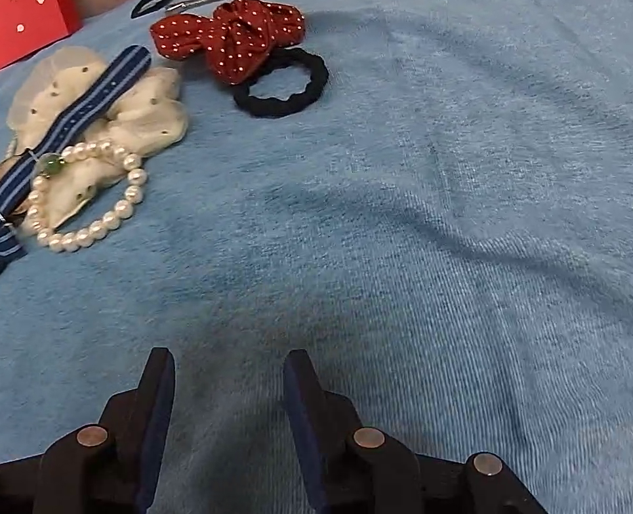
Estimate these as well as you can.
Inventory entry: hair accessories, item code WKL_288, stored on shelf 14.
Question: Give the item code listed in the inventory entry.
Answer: WKL_288

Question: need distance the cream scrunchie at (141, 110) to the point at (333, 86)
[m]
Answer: About 0.107 m

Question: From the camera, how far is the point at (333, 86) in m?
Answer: About 0.206 m

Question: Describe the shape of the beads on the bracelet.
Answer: The beads are round, like small balls.

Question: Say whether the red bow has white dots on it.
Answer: Yes, the red bow has white dots on it.

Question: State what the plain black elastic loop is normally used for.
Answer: Tying back hair

